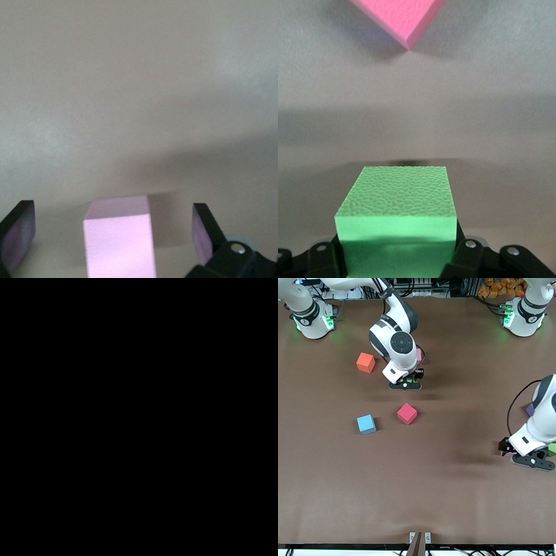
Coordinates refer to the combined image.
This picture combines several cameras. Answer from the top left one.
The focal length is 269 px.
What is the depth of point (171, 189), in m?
0.297
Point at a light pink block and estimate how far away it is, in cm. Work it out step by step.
Position in the image: (118, 250)
Edge pixels: (84, 241), (153, 236)
Apparent span = √((153 − 84)² + (241 − 236)²) = 69 px
True span ≈ 6.0 cm
Depth = focal length × true span / apparent span = 269 × 6.0 / 69 = 23.4 cm
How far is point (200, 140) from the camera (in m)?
0.297
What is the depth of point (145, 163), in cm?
29.8
